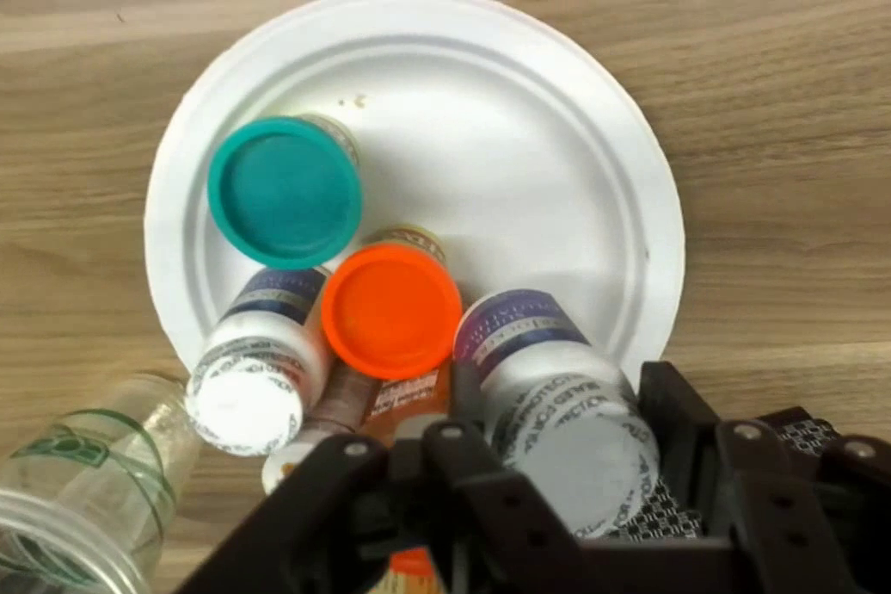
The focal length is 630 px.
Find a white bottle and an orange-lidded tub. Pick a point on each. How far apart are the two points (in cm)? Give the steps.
White bottle: pixel (526, 331), depth ≈ 18.4 cm
Orange-lidded tub: pixel (393, 310), depth ≈ 22.9 cm
Difference across the image ≈ 4.3 cm
Depth difference = 22.9 − 18.4 = 4.5 cm
Straight-line distance = √(difference across the image² + depth difference²) = √(4.3² + 4.5²) = 6.2 cm
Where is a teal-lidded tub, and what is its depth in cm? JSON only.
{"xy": [285, 193], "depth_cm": 21.1}
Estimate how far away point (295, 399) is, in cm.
20.7
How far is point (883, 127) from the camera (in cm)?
24.7
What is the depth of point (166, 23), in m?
0.238
